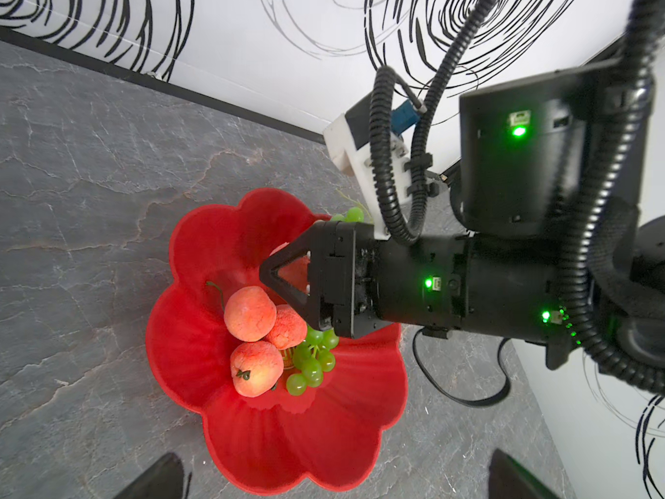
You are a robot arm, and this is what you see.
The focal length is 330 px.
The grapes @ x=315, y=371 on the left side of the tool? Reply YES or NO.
YES
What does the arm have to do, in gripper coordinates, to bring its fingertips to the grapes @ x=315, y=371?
1.9 centimetres left, then 11.8 centimetres down, then 16.9 centimetres forward
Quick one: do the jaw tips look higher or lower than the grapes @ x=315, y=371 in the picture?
lower
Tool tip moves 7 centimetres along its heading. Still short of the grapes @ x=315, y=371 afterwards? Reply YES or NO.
YES
